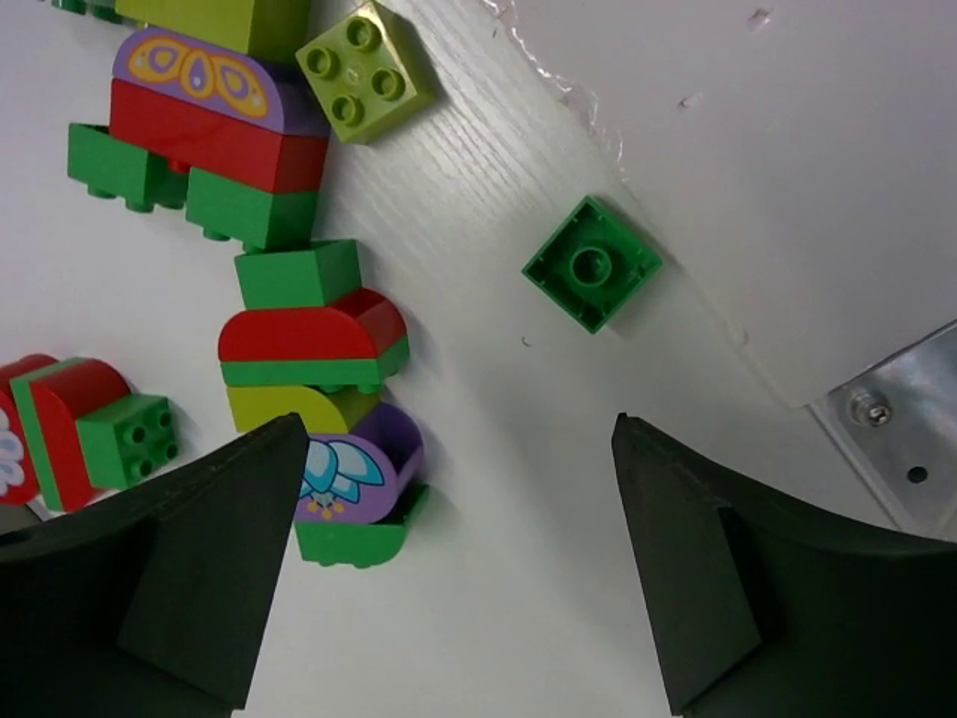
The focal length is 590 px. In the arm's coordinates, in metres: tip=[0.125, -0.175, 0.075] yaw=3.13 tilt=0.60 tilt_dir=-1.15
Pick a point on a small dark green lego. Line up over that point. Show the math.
Small dark green lego: pixel (595, 261)
Going straight down, the gripper lands at: (521, 344)
Offset right in the image ≈ 0.027 m
Offset up in the image ≈ 0.033 m
Image right, in the arm's axes = (cos(yaw), sin(yaw)) = (cos(3.13), sin(3.13)) = (-1.000, 0.012)
Image up, in the arm's axes = (-sin(yaw), cos(yaw)) = (-0.012, -1.000)
Move = offset right × image right + offset up × image up = 0.027 × (-1.000, 0.012) + 0.033 × (-0.012, -1.000) = (-0.027, -0.033) m
Target = tip + move = (0.125, -0.175) + (-0.027, -0.033) = (0.098, -0.208) m
Length of the move = √((-0.027)² + (-0.033)²) = 0.043 m
Lined up already (within 0.02 m)? 0.043 ≥ 0.02, so no
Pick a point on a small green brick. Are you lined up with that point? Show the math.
Small green brick: pixel (114, 168)
Going straight down, the gripper lands at: (521, 344)
Offset right in the image ≈ -0.137 m
Offset up in the image ≈ 0.063 m
Image right, in the arm's axes = (cos(yaw), sin(yaw)) = (cos(3.13), sin(3.13)) = (-1.000, 0.012)
Image up, in the arm's axes = (-sin(yaw), cos(yaw)) = (-0.012, -1.000)
Move = offset right × image right + offset up × image up = -0.137 × (-1.000, 0.012) + 0.063 × (-0.012, -1.000) = (0.136, -0.065) m
Target = tip + move = (0.125, -0.175) + (0.136, -0.065) = (0.261, -0.240) m
Length of the move = √(0.136² + (-0.065)²) = 0.151 m
Lined up (within 0.02 m)? 0.151 ≥ 0.02, so no
